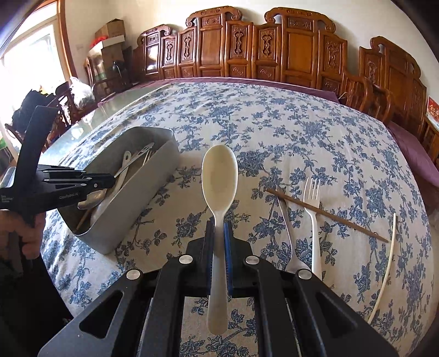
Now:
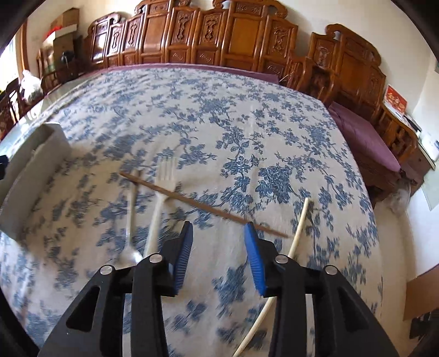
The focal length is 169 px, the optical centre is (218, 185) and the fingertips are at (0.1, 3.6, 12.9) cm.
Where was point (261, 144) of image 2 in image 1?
[360, 168]
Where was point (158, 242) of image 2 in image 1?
[319, 252]
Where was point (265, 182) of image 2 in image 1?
[371, 201]
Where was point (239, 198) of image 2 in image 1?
[359, 214]
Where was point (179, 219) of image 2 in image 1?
[328, 231]
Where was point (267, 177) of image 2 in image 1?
[371, 197]
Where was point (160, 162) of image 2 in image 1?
[298, 182]
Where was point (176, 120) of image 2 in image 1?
[291, 141]
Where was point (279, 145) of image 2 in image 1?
[371, 170]
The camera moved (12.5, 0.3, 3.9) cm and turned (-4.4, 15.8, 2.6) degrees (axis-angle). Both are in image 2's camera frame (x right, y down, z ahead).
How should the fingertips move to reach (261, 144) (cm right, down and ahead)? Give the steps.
Match in image 1: (360, 168)
Lens distortion: too large to triangulate
Estimated depth ≈ 25.5 cm
Right of the camera ≈ 6.7 cm
Down from the camera ≈ -6.5 cm
Offset = (right, down, depth) - fingertips = (6.7, -6.5, 25.5) - (0.1, 3.6, 12.9) = (6.6, -10.1, 12.6) cm
Between the fingers? no
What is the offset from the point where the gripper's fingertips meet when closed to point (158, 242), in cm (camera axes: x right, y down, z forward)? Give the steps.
Match in image 1: (319, 252)
Lens distortion: too large to triangulate
Estimated depth ≈ 14.7 cm
Right of the camera ≈ -5.7 cm
Down from the camera ≈ 5.4 cm
Offset = (right, down, depth) - fingertips = (-5.7, 5.4, 14.7) - (0.1, 3.6, 12.9) = (-5.8, 1.8, 1.8) cm
Between the fingers? no
